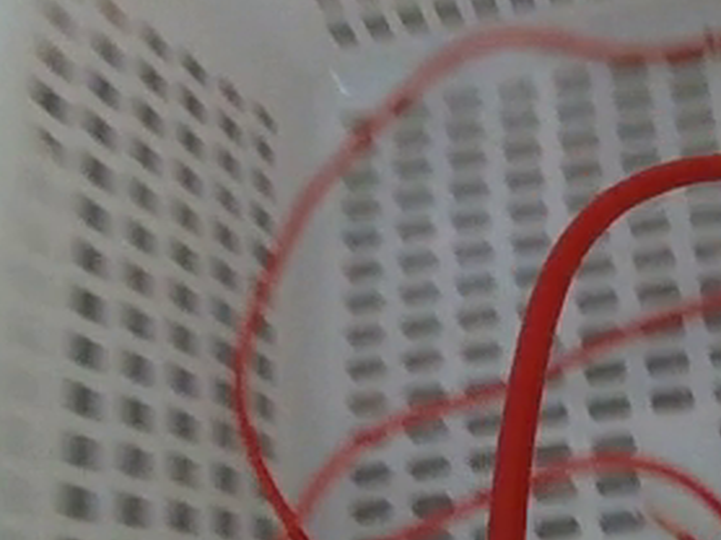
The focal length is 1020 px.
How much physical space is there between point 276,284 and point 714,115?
125 millimetres

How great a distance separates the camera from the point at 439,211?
0.281 meters

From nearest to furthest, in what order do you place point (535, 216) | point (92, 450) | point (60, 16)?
point (92, 450), point (60, 16), point (535, 216)

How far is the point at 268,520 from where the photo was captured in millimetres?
250

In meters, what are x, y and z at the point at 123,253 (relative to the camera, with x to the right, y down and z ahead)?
(-0.051, -0.003, 0.232)

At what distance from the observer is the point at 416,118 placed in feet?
0.965

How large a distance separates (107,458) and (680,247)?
5.74 inches

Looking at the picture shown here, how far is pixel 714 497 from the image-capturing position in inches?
8.97

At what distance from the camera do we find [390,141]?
0.294 meters

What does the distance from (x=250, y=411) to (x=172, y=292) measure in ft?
0.117

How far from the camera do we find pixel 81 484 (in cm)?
20.7

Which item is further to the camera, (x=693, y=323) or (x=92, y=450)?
(x=693, y=323)

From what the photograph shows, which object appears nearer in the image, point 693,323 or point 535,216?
point 693,323

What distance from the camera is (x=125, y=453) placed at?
21.8cm

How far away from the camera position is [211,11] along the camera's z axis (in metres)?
0.267

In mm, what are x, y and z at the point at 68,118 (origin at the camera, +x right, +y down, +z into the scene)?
(-61, -32, 228)

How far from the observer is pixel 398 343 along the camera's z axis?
27.1 cm

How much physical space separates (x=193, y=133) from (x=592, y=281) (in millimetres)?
106

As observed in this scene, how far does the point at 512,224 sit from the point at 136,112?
0.098 m

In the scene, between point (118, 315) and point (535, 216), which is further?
point (535, 216)

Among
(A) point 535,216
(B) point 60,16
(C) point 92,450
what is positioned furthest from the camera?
(A) point 535,216

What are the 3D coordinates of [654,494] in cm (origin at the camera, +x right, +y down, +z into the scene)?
(7.0, 5.4, 23.4)

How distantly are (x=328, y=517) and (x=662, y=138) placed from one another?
13.3 cm
